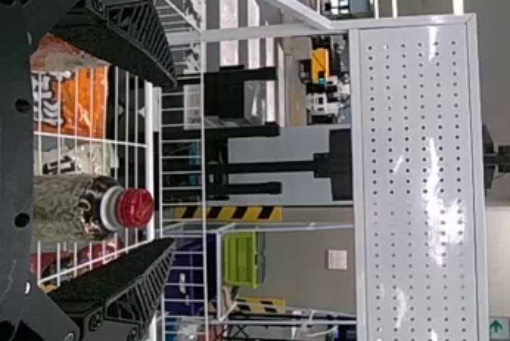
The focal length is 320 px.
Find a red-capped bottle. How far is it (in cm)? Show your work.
Pixel: (86, 207)
Endpoints: (93, 176), (93, 239)
Size in pixels = 239 - 176 = 63 px
True size ≈ 5.9 cm
Distance = focal length * true size / size in pixels = 320 * 5.9 / 63 = 30.0 cm
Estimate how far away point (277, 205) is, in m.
2.224
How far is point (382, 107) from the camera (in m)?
0.489
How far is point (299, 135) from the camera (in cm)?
220.1
